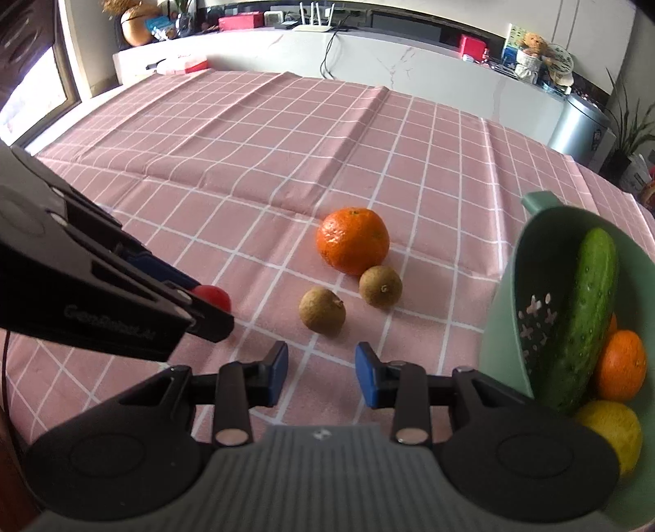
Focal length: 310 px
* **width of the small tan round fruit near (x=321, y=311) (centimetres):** 2.7
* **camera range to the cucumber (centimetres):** 12.0
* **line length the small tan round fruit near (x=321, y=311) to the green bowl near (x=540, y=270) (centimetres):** 15.0
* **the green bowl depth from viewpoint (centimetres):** 17.1
